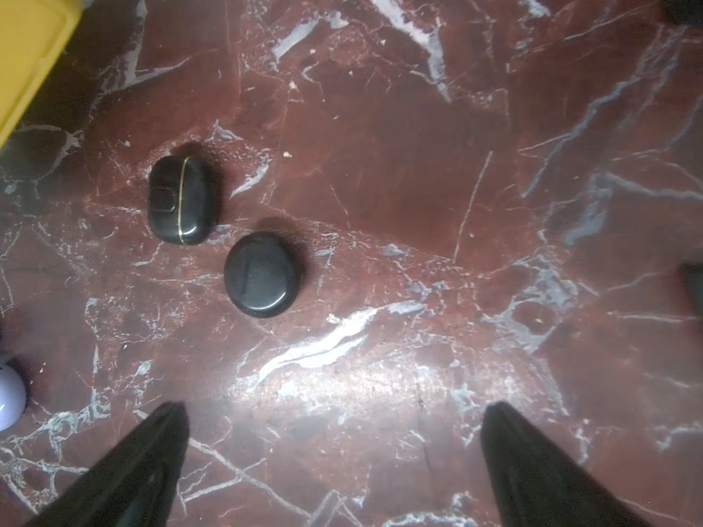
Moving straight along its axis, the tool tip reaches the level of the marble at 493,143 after 4.7 in.
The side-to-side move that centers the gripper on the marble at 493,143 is 3.4 in to the right.
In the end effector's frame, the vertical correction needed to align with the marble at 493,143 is 1.9 in up.
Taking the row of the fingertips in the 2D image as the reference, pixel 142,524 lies below it.
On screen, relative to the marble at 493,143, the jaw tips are lower.
